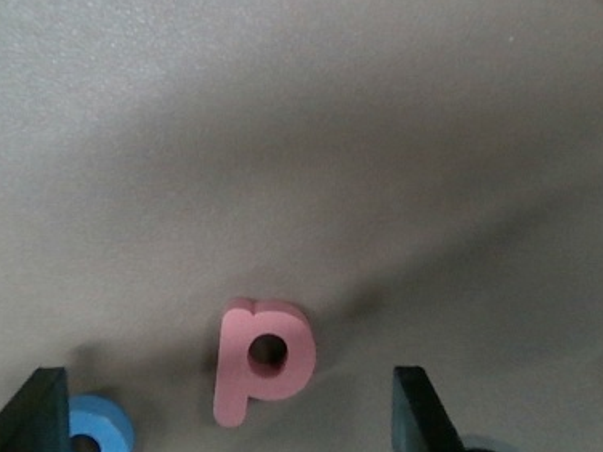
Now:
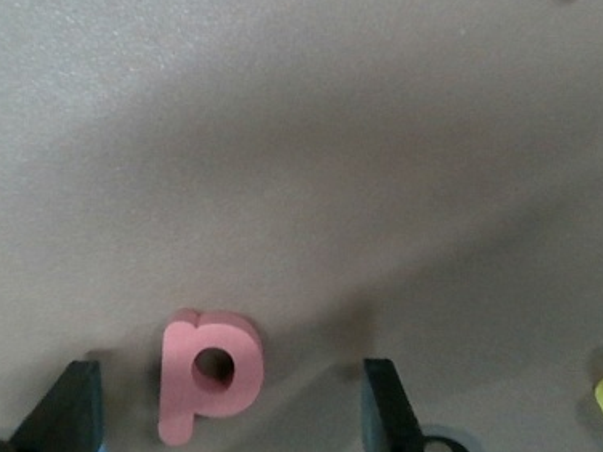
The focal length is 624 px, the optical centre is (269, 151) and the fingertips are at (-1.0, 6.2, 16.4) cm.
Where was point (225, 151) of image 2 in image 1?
[285, 145]
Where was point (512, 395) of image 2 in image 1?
[546, 384]
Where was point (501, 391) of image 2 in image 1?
[536, 381]
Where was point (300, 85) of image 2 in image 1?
[357, 86]
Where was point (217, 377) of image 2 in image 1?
[269, 363]
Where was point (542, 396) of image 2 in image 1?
[576, 387]
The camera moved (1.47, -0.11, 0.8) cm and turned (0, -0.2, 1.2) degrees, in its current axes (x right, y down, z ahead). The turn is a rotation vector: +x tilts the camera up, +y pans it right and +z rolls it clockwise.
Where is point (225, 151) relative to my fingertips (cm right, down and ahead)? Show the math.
In image 1: (285, 145)
Lens distortion: small
With the camera's turn undone = (285, 145) rotated by (0, 0.2, -1.2) degrees = (287, 145)
Disparity in x = 287 − 225 = 62 px
Pixels from centre = 287 − 269 = 18 px
Depth = (focal length × move right − pixels from centre × move ahead) ÷ disparity = (624 × 1.47 − 18 × 0.8) ÷ 62 = (917.28 − 14.4) ÷ 62 = 902.88 ÷ 62 = 14.6 cm
Right of the camera = (x − centre x) × depth ÷ focal length = (225 − 269) × 14.6 ÷ 624 = -1.0 cm
Down from the camera = (y − centre y) × depth ÷ focal length = (151 − 151) × 14.6 ÷ 624 = 0.0 cm
Offset = (right, down, depth) − fingertips = (-1.0, 0.0, 14.6) − (-1.0, 6.2, 16.4) = (0.0, -6.2, -1.8) cm
Would the fingertips close on that exact spot? no
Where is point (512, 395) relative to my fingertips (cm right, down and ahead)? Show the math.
In image 1: (546, 384)
Lens distortion: small
With the camera's turn undone = (546, 384) rotated by (0, 0.2, -1.2) degrees = (553, 378)
Disparity in x = 553 − 512 = 41 px
Pixels from centre = 553 − 269 = 284 px
Depth = (focal length × move right − pixels from centre × move ahead) ÷ disparity = (624 × 1.47 − 284 × 0.8) ÷ 41 = (917.28 − 227.2) ÷ 41 = 690.08 ÷ 41 = 16.8 cm
Right of the camera = (x − centre x) × depth ÷ focal length = (512 − 269) × 16.8 ÷ 624 = 6.5 cm
Down from the camera = (y − centre y) × depth ÷ focal length = (395 − 151) × 16.8 ÷ 624 = 6.6 cm
Offset = (right, down, depth) − fingertips = (6.5, 6.6, 16.8) − (-1.0, 6.2, 16.4) = (7.5, 0.4, 0.4) cm
Would the fingertips close on that exact spot? no
